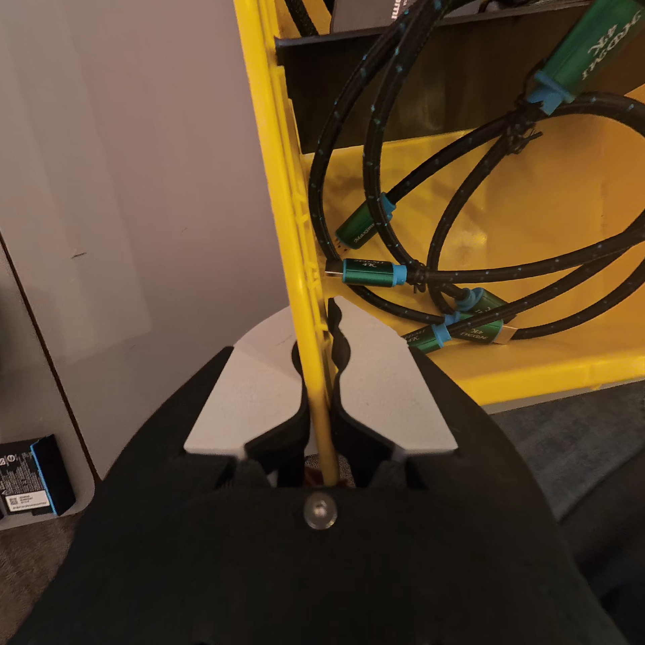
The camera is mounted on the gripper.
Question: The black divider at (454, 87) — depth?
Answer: 11.6cm.

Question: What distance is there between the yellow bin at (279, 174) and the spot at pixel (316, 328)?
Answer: 4.8cm.

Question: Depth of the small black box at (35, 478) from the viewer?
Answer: 18.9cm.

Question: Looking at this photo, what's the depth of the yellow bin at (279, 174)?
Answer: 7.9cm.

